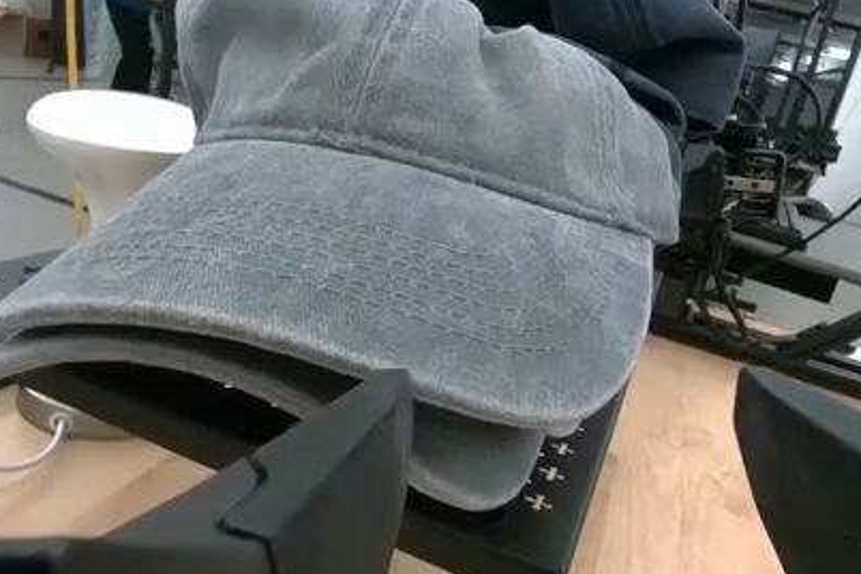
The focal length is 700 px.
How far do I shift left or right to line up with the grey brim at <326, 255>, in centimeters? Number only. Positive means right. -4.6
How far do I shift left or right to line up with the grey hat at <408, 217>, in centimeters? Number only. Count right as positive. -3.2
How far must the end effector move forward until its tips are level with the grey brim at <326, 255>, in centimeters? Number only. 3.4
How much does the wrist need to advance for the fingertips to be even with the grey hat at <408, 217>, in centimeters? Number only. 5.4
